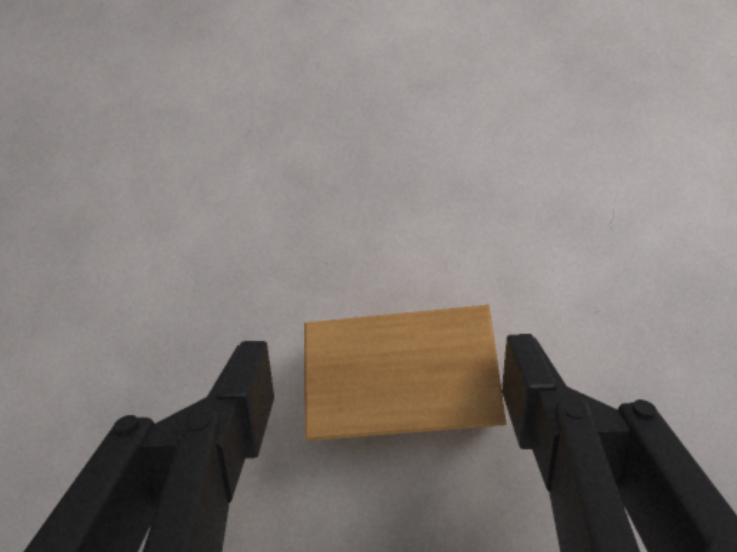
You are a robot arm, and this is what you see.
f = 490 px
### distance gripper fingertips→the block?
11 mm

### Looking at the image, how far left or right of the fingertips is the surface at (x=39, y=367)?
136 mm to the left

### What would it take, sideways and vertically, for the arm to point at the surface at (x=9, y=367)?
148 mm to the left, 38 mm down

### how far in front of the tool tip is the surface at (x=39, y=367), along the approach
50 mm

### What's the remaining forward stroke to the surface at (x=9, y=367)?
51 mm

